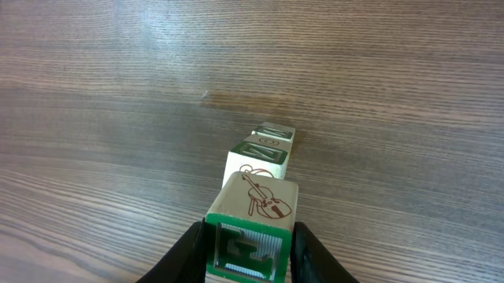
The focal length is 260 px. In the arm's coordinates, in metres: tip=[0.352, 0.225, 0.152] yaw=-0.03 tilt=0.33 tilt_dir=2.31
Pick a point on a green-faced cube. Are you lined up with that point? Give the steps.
Green-faced cube: pixel (250, 215)
Where the gripper would land: (249, 234)
Gap right in the image ≈ 0.002 m
Gap up in the image ≈ 0.010 m
Image right, in the arm's axes = (cos(yaw), sin(yaw)) = (cos(-0.03), sin(-0.03)) = (1.000, -0.030)
Image up, in the arm's axes = (-sin(yaw), cos(yaw)) = (0.030, 1.000)
Move = gap right × image right + gap up × image up = 0.002 × (1.000, -0.030) + 0.010 × (0.030, 1.000) = (0.002, 0.010) m
New position = tip + move = (0.352, 0.225) + (0.002, 0.010) = (0.354, 0.235) m
Distance to move = √(0.002² + 0.010²) = 0.010 m
Lined up (within 0.02 m)? 0.010 < 0.02, so yes
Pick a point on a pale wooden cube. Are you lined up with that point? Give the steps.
Pale wooden cube: pixel (257, 157)
Where the gripper would land: (249, 234)
Gap right in the image ≈ -0.007 m (measured parallel to the ground, though from here the point appears right of the landing spot)
Gap up in the image ≈ 0.017 m
Image right, in the arm's axes = (cos(yaw), sin(yaw)) = (cos(-0.03), sin(-0.03)) = (1.000, -0.030)
Image up, in the arm's axes = (-sin(yaw), cos(yaw)) = (0.030, 1.000)
Move = gap right × image right + gap up × image up = -0.007 × (1.000, -0.030) + 0.017 × (0.030, 1.000) = (-0.006, 0.017) m
New position = tip + move = (0.352, 0.225) + (-0.006, 0.017) = (0.346, 0.242) m
Distance to move = √((-0.006)² + 0.017²) = 0.018 m
Lined up (within 0.02 m)? 0.018 < 0.02, so yes
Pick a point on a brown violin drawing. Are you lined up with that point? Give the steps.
Brown violin drawing: pixel (270, 207)
Where the gripper would land: (249, 234)
Gap right in the image ≈ 0.008 m
Gap up in the image ≈ 0.011 m
Image right, in the arm's axes = (cos(yaw), sin(yaw)) = (cos(-0.03), sin(-0.03)) = (1.000, -0.030)
Image up, in the arm's axes = (-sin(yaw), cos(yaw)) = (0.030, 1.000)
Move = gap right × image right + gap up × image up = 0.008 × (1.000, -0.030) + 0.011 × (0.030, 1.000) = (0.008, 0.011) m
New position = tip + move = (0.352, 0.225) + (0.008, 0.011) = (0.360, 0.236) m
Distance to move = √(0.008² + 0.011²) = 0.014 m
Lined up (within 0.02 m)? 0.014 < 0.02, so yes
